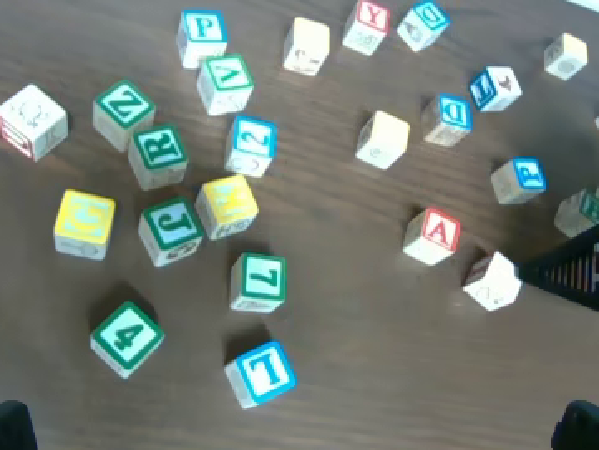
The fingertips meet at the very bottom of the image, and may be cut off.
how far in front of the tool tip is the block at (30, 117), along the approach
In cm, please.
Around 26.3cm
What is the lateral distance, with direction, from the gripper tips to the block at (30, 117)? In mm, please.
Left 162mm
